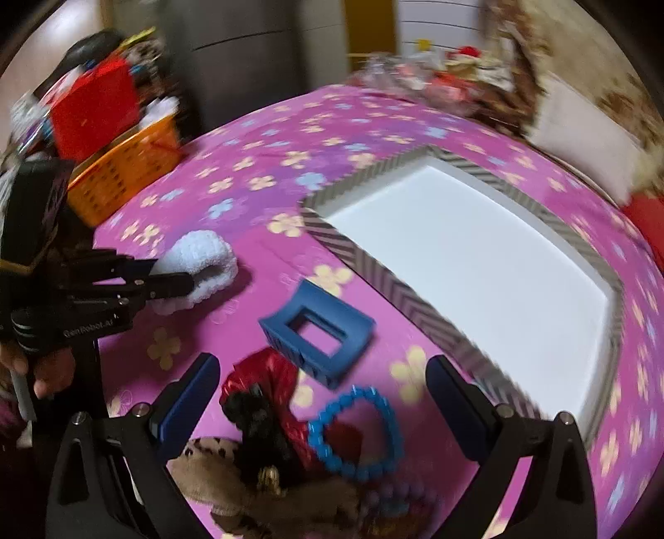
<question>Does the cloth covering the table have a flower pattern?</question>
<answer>Yes, the cloth has a flower pattern.</answer>
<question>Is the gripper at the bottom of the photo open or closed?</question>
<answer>The gripper is open.</answer>
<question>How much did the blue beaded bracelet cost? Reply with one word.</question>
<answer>Unknown</answer>
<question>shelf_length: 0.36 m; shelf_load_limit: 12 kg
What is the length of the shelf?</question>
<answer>The shelf is 0.36 m long.</answer>
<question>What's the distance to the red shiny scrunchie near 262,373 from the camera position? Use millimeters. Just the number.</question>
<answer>164</answer>
